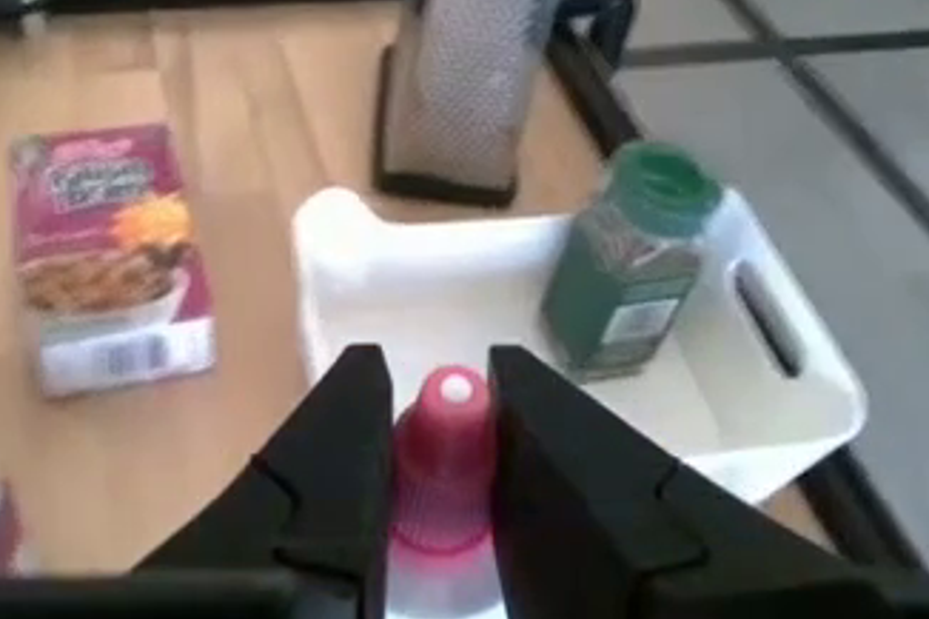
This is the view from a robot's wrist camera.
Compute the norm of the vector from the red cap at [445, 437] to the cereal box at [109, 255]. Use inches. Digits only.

13

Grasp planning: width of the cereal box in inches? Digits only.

3

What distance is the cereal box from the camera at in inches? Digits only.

15

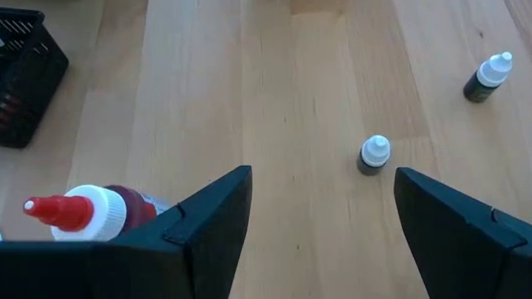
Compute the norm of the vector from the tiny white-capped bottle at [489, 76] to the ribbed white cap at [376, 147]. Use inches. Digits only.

4

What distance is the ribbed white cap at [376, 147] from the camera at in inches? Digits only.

8

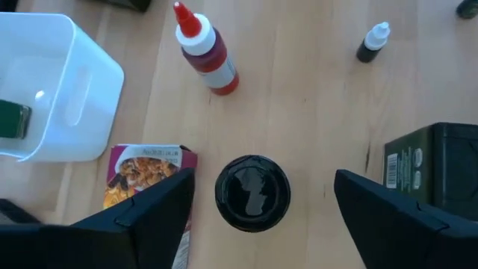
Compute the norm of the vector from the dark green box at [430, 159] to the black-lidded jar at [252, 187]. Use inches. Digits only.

5

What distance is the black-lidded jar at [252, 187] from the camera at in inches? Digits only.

5

